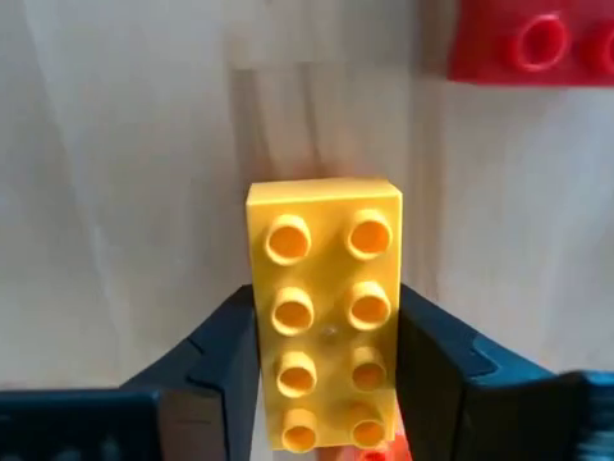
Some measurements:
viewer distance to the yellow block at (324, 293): 8.7 cm
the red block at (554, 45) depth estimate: 8.2 cm
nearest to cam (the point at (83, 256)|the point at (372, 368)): The point at (372, 368)
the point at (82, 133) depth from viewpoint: 10.3 cm
